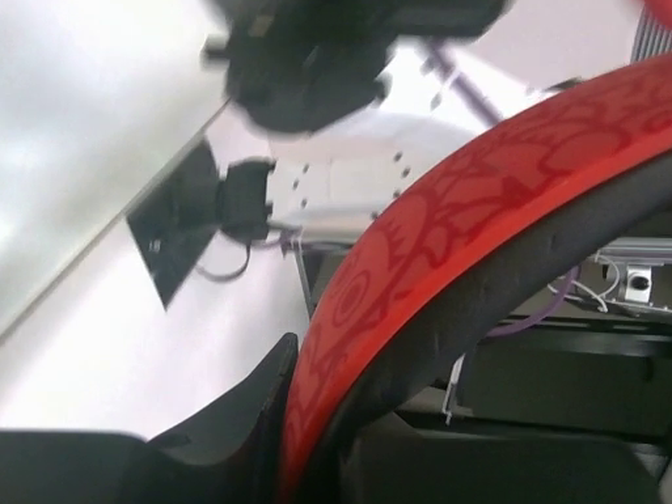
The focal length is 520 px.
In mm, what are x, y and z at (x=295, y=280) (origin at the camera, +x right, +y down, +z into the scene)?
(-82, 59, 1037)

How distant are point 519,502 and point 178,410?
65.2 centimetres

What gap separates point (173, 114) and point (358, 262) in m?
0.598

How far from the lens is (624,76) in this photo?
0.078m

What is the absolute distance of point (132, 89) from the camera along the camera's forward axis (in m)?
0.550

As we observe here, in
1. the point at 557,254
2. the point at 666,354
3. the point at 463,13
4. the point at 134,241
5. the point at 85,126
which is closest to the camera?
the point at 557,254

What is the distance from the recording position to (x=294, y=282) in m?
1.028

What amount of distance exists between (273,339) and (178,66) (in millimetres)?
487

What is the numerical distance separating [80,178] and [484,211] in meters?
0.485

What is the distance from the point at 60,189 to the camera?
17.81 inches

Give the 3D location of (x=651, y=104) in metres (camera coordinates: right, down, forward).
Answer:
(0.041, -0.019, 0.069)

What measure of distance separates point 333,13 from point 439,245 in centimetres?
18.1

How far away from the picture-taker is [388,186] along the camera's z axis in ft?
1.577

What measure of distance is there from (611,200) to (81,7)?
0.542m

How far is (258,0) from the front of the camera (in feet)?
0.647

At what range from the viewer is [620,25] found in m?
0.663

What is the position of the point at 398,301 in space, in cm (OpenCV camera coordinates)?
(0.8, 0.7, 6.8)

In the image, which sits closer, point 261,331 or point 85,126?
point 85,126

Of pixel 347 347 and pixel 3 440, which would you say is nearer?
pixel 3 440

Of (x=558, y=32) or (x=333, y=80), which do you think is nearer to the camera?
(x=333, y=80)

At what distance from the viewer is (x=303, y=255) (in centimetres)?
107.8

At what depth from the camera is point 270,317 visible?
0.909m

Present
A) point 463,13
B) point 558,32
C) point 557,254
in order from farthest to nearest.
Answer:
1. point 558,32
2. point 463,13
3. point 557,254
